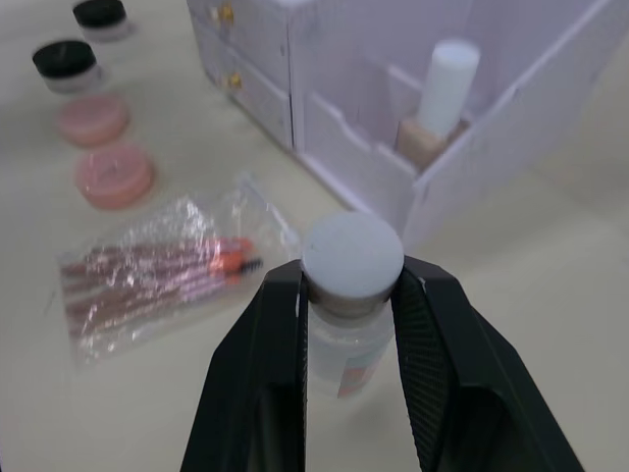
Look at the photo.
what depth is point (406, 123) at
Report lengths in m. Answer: 0.235
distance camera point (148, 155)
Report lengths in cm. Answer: 33.4
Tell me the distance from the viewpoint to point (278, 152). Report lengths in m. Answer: 0.336
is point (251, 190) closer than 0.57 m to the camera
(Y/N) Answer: Y
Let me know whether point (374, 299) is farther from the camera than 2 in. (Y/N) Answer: Y
